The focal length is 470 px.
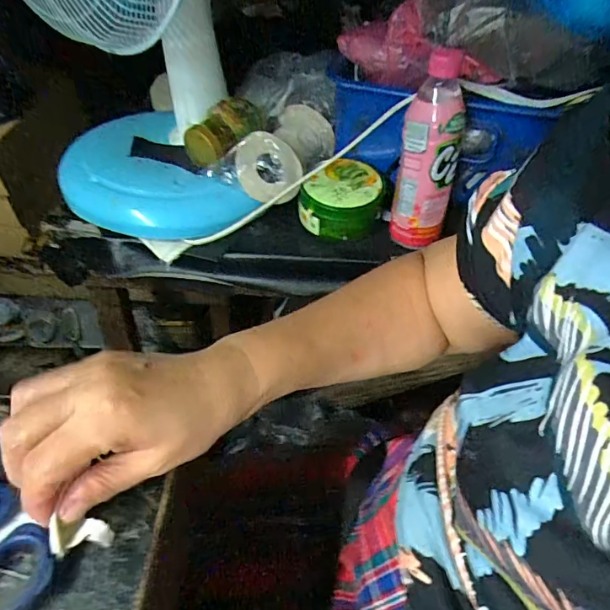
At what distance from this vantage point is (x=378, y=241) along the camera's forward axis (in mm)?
584

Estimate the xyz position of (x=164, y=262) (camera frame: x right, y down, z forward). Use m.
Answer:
(-0.170, -0.052, 0.571)

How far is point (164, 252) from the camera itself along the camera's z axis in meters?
0.570

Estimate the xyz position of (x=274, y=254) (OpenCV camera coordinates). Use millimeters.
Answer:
(-37, -62, 571)

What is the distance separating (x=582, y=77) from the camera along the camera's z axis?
1.608ft

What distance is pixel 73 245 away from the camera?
59.3 centimetres

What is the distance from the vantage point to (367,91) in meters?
0.536

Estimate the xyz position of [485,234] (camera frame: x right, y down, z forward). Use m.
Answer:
(0.103, -0.040, 0.269)

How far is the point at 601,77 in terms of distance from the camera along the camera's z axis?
48.8 centimetres

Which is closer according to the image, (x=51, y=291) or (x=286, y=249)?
(x=286, y=249)

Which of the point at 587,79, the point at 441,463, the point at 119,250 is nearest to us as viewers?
the point at 441,463

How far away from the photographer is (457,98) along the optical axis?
459 millimetres

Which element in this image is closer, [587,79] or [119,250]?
[587,79]

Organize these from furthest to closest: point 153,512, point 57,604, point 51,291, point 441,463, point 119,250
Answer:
point 51,291
point 119,250
point 441,463
point 153,512
point 57,604

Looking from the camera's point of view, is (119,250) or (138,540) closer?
(138,540)

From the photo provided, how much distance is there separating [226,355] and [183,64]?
479 mm

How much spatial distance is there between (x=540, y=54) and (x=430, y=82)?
0.126m

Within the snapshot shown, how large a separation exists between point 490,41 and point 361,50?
0.514ft

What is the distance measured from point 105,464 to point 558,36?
54.7cm

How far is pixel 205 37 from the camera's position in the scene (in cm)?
58.2

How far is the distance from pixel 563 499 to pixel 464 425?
6.0cm

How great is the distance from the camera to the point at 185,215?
1.835 ft

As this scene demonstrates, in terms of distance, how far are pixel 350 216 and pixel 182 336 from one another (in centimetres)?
58.5
